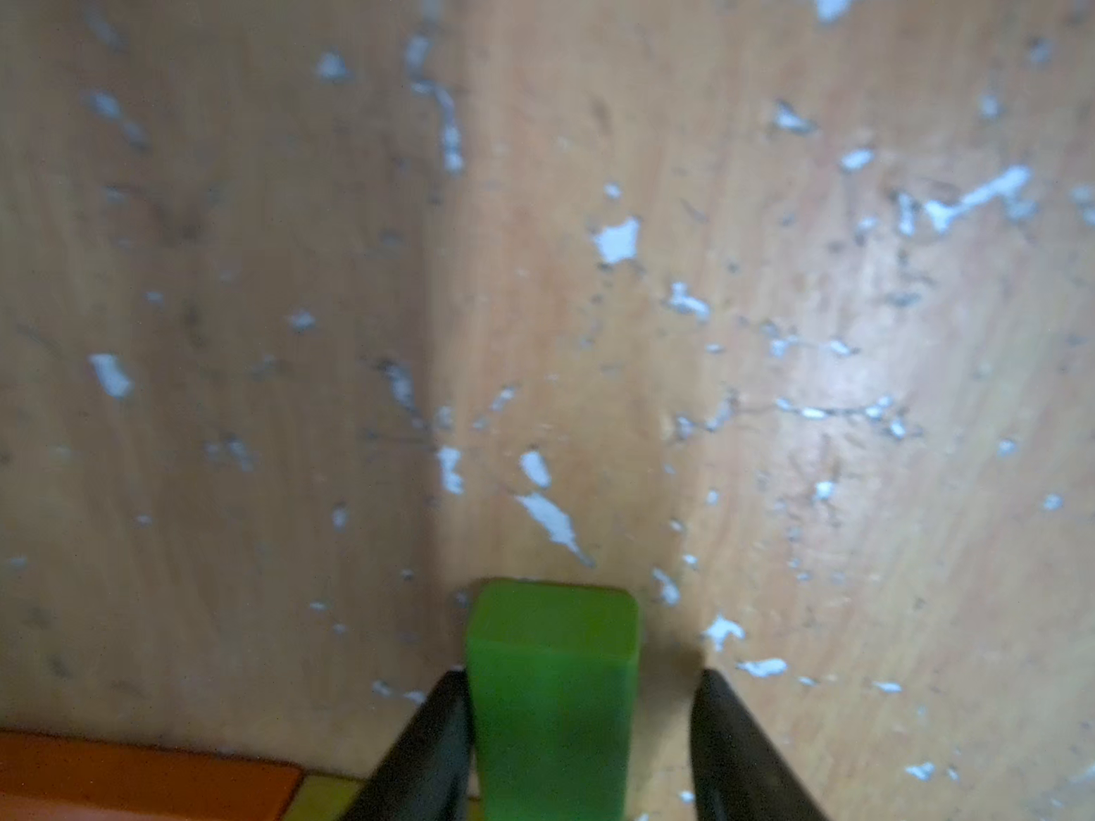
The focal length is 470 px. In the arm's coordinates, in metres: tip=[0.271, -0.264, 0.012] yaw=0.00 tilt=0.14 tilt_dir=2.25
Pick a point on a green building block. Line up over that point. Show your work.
Green building block: pixel (553, 703)
Spot straight below the gripper: (574, 695)
Gap right in the image ≈ -0.003 m
Gap up in the image ≈ 0.009 m
Image right, in the arm's axes = (cos(yaw), sin(yaw)) = (cos(0.00), sin(0.00)) = (1.000, 0.000)
Image up, in the arm's axes = (-sin(yaw), cos(yaw)) = (0.000, 1.000)
Move = gap right × image right + gap up × image up = -0.003 × (1.000, 0.000) + 0.009 × (0.000, 1.000) = (-0.003, 0.009) m
Goal = tip + move = (0.271, -0.264) + (-0.003, 0.009) = (0.268, -0.255) m
Distance to move = √((-0.003)² + 0.009²) = 0.009 m
Lined up before the move (within 0.02 m)? 0.009 < 0.02, so yes
